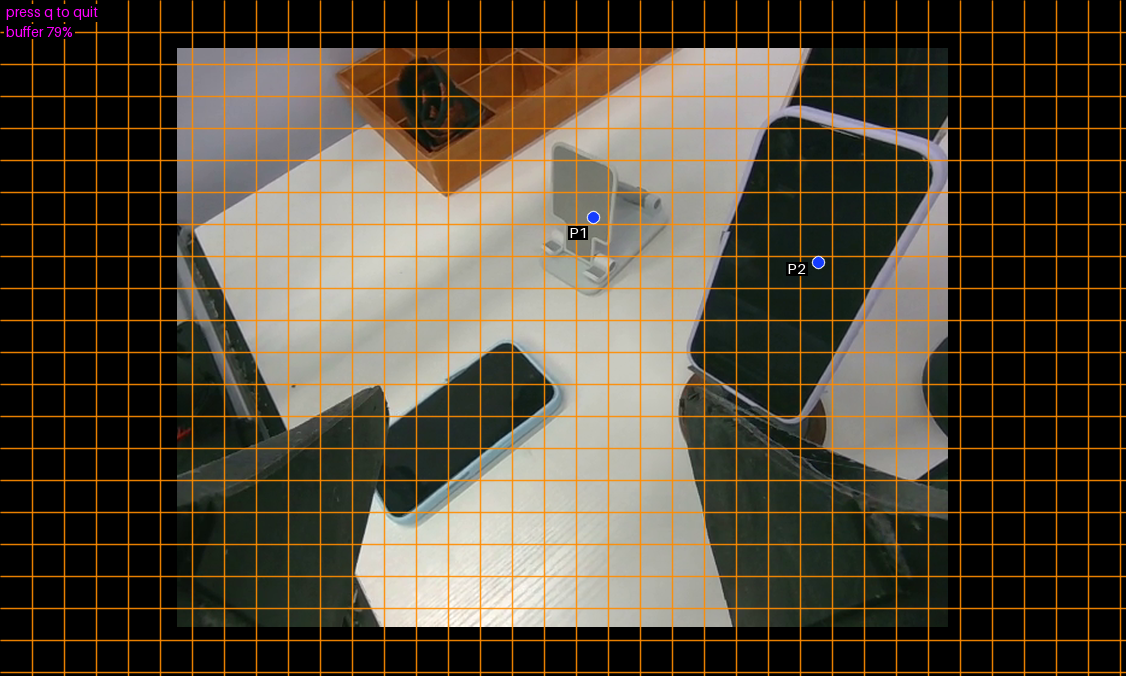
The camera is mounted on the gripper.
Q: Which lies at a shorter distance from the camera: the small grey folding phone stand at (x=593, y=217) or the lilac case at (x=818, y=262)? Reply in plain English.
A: Of the small grey folding phone stand at (x=593, y=217) and the lilac case at (x=818, y=262), nearest the camera position is the lilac case.
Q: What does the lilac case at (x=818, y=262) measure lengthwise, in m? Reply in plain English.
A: Based on the photo, the length of the lilac case at (x=818, y=262) is estimated at 0.149 meters.
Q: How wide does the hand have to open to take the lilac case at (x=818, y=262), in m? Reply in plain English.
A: The true width of the lilac case at (x=818, y=262) is 0.074 meters.
